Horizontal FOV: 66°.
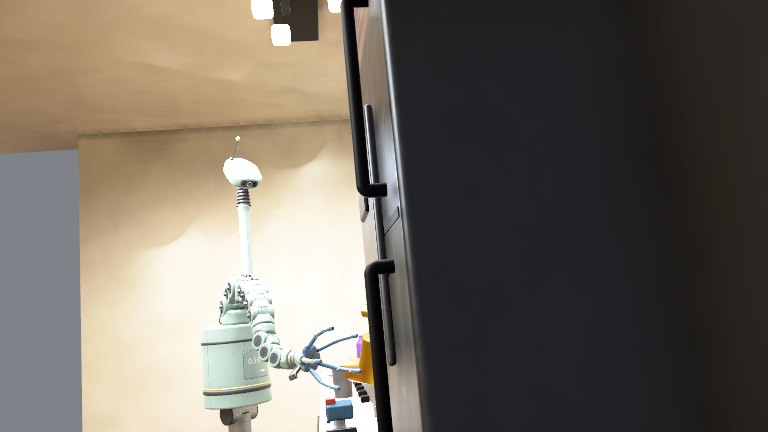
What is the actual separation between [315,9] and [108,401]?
3.41 meters

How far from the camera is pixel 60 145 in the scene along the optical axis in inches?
201.24

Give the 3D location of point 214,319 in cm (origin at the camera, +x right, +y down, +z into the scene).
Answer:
(-136.9, 83.6, 475.6)

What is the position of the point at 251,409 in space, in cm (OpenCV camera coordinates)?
(-58.1, 84.9, 258.5)

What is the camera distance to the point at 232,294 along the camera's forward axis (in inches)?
99.20

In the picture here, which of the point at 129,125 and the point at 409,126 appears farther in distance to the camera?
the point at 129,125

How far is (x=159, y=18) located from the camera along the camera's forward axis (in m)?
3.19

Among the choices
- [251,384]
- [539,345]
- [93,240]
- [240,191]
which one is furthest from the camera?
[93,240]

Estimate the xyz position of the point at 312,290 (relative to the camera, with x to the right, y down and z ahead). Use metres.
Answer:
(-0.592, 0.616, 4.873)

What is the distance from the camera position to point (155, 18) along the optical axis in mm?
3182

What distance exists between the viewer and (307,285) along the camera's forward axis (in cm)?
487.5

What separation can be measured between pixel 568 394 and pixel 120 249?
4481 millimetres

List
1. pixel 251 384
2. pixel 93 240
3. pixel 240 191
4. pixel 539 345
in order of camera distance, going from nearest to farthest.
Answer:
1. pixel 539 345
2. pixel 251 384
3. pixel 240 191
4. pixel 93 240

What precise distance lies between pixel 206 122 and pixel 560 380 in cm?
438.2

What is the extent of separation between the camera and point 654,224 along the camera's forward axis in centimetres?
109.1

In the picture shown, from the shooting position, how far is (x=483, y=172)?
1074 mm

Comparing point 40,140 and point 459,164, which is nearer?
point 459,164

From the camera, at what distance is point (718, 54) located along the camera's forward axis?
1164 millimetres

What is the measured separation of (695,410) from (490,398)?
0.37 metres

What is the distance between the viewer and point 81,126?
4.70 m

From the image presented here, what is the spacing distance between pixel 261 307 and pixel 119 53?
2167 millimetres

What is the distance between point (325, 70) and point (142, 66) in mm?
1179

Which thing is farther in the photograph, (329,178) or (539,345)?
(329,178)
